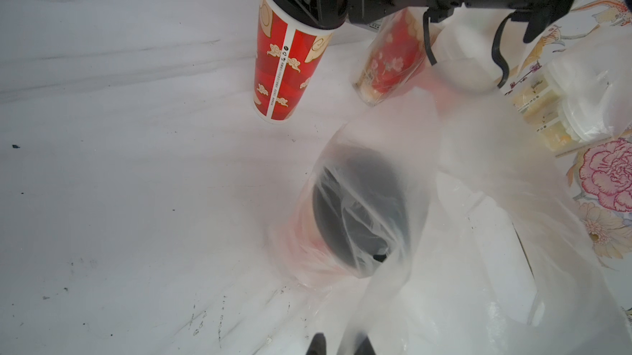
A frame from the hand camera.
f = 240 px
- Which side should the cup located at [291, 43] be moved toward, right or left in this photo, to come in line with the gripper?
= right
- Tell me: which way should the gripper move sideways to line up with the black lid located at [322, 14], left or right?
= left
